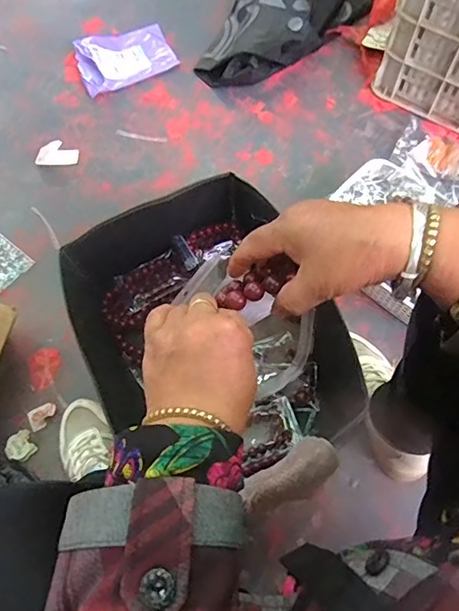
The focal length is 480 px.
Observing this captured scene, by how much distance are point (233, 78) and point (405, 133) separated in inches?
14.73

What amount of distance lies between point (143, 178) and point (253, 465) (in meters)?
0.586

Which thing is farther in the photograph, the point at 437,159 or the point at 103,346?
the point at 437,159

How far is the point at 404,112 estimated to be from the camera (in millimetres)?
1004

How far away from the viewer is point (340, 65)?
42.07 inches

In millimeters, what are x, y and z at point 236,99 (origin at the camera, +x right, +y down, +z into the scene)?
(16, -450, 1056)

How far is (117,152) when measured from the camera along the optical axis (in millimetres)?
988

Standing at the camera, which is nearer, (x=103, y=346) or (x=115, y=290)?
(x=103, y=346)

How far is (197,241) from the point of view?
815mm

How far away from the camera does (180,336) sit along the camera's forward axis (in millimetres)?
308

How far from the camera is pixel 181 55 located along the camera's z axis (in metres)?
1.084

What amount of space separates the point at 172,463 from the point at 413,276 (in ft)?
0.581

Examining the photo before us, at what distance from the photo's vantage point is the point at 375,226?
0.955 ft

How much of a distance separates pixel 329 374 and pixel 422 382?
300mm

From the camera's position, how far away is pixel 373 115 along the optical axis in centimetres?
101.1

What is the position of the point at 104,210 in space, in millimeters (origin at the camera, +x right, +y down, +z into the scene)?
(-243, -184, 941)

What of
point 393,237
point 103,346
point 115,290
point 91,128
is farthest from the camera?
point 91,128

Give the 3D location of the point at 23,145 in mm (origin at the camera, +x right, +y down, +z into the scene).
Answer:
(-427, -333, 1004)

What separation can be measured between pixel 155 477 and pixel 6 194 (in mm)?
853

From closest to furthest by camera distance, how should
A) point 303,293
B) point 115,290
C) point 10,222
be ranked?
point 303,293
point 115,290
point 10,222

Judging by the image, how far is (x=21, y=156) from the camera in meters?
0.993

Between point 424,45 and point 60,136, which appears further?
point 60,136

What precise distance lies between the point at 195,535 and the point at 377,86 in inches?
39.69
